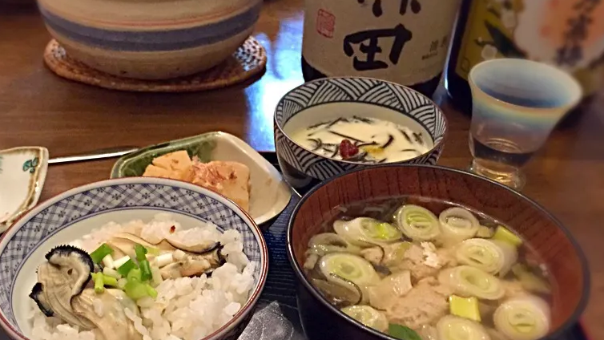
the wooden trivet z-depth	57 centimetres.
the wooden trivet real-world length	16 centimetres.
